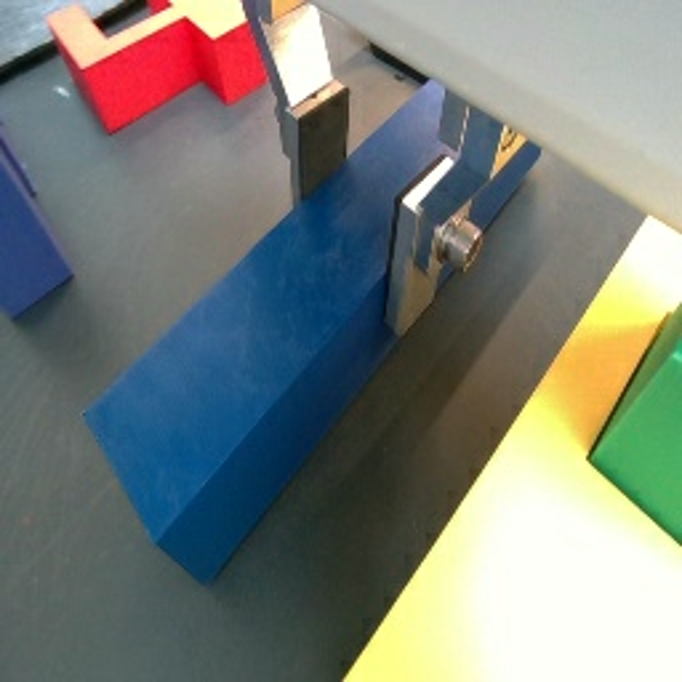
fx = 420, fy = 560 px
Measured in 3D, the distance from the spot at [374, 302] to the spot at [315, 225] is thirty-two millimetres.
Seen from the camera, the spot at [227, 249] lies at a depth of one hundred ninety-five millimetres.
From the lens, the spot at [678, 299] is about ninety-nine millimetres away.
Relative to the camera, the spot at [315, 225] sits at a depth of one hundred fifty-five millimetres.
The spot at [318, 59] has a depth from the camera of one hundred forty-seven millimetres.
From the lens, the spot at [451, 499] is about one hundred thirty-five millimetres away.
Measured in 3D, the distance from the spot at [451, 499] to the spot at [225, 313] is eighty-seven millimetres.
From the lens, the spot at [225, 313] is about one hundred thirty-nine millimetres away.
